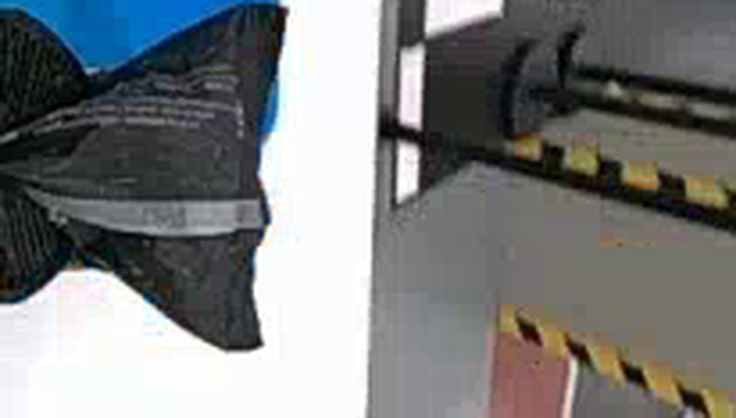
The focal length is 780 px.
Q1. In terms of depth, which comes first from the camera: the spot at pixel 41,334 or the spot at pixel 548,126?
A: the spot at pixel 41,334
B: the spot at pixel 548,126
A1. A

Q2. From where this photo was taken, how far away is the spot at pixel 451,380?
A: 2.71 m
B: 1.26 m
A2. A

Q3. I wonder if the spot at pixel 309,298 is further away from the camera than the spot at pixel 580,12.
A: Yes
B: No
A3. B

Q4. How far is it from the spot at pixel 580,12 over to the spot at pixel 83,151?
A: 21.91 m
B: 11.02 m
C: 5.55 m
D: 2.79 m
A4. D

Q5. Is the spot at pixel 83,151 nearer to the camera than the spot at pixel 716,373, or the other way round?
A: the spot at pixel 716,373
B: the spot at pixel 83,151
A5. B

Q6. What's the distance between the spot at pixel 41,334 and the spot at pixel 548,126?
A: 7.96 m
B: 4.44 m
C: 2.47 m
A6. C

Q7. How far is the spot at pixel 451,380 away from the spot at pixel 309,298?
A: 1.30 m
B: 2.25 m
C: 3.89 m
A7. B

